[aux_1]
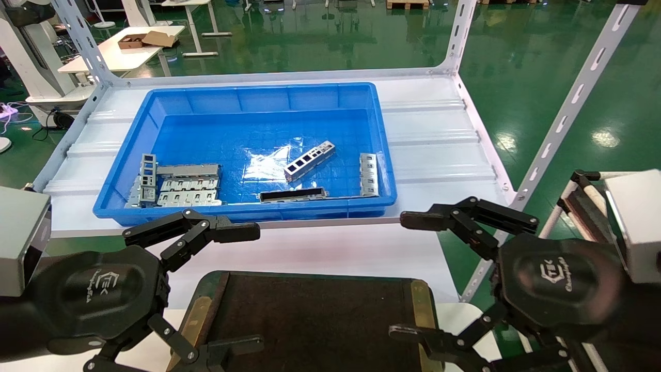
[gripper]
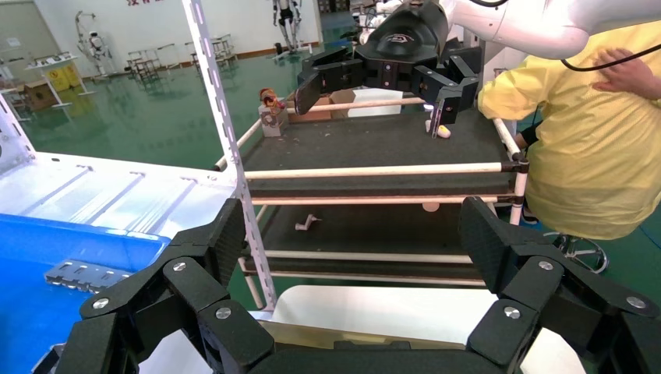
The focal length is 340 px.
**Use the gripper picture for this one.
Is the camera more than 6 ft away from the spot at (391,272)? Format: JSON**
{"value": false}

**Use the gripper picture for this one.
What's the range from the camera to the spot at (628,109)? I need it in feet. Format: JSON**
{"value_ft": 2.8}

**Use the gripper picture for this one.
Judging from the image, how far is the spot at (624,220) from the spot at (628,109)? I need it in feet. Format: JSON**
{"value_ft": 1.1}

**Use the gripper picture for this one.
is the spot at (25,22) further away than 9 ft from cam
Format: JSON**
{"value": true}

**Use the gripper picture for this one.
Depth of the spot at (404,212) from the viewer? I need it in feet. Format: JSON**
{"value_ft": 5.0}

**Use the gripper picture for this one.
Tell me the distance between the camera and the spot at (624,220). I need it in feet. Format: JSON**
{"value_ft": 3.2}

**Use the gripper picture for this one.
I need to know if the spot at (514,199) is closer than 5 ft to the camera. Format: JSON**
{"value": true}

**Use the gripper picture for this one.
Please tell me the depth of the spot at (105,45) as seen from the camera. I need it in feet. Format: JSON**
{"value_ft": 19.4}

